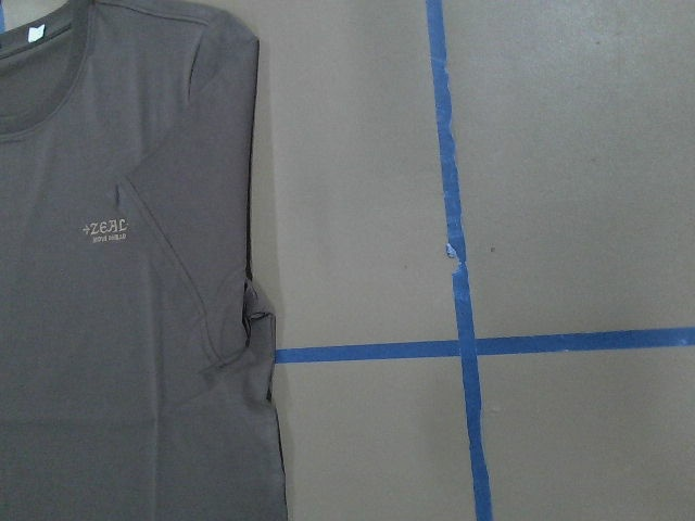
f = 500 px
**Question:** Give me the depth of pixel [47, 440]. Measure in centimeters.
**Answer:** It's roughly 42.6 centimeters from the lens.

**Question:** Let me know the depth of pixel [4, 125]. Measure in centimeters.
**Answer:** About 46.2 centimeters from the camera.

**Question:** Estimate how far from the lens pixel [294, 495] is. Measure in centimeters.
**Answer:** Depth: 34.3 centimeters.

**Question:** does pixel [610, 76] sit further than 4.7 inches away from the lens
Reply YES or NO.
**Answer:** YES

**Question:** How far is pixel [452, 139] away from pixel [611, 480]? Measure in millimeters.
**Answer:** ~216 millimeters

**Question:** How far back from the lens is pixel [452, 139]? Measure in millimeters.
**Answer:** The camera is 314 millimeters from pixel [452, 139].

